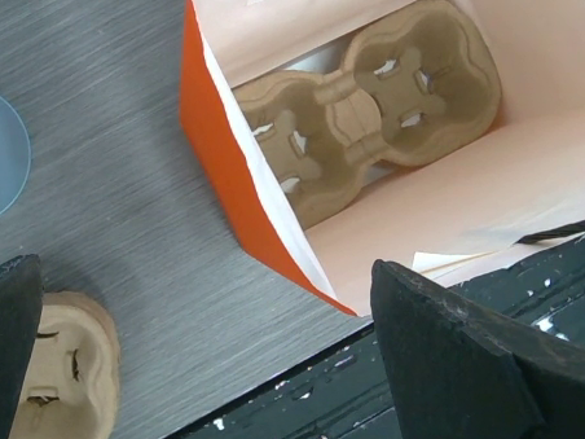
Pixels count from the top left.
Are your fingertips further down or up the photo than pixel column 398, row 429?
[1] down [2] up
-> 2
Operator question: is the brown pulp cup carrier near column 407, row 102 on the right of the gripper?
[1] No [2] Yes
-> 2
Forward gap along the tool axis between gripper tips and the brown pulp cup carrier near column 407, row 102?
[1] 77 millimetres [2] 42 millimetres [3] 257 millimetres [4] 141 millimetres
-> 3
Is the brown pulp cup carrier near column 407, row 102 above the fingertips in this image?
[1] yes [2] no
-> 1
